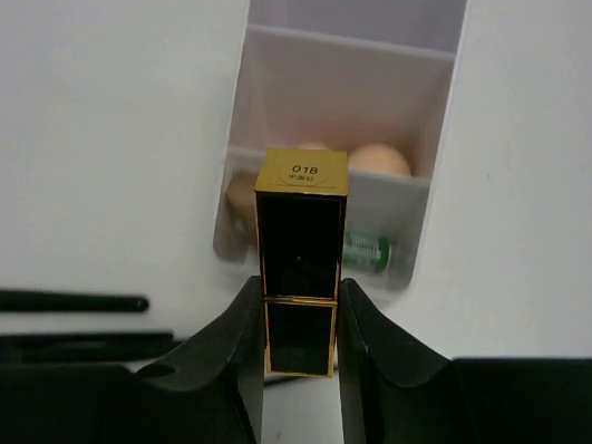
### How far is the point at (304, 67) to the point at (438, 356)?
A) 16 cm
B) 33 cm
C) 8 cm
A) 16 cm

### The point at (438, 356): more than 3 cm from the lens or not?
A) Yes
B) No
A) Yes

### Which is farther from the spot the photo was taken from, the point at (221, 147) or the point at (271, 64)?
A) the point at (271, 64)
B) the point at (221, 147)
B) the point at (221, 147)

